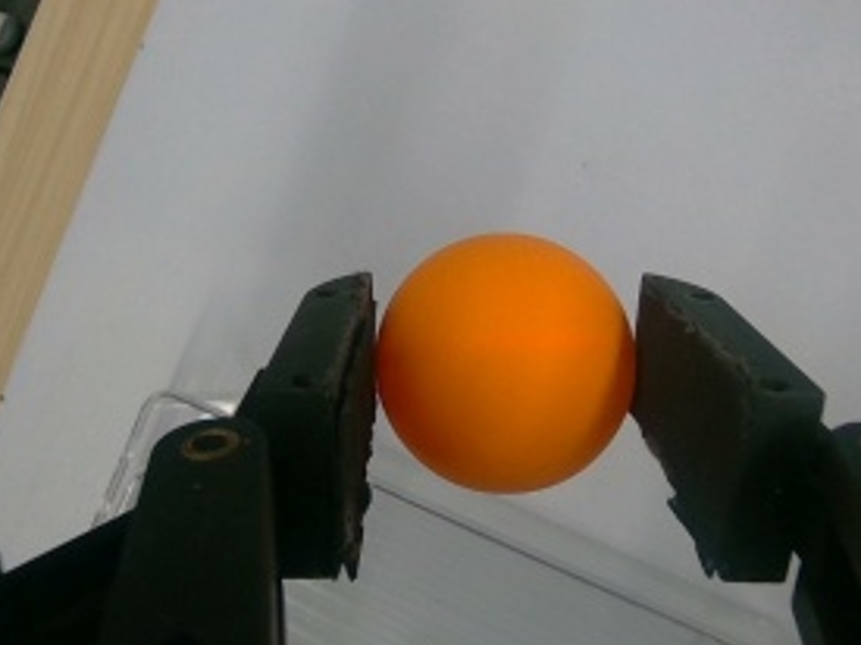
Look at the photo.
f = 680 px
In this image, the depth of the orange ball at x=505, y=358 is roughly 8 cm.
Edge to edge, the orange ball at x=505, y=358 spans 3 cm.
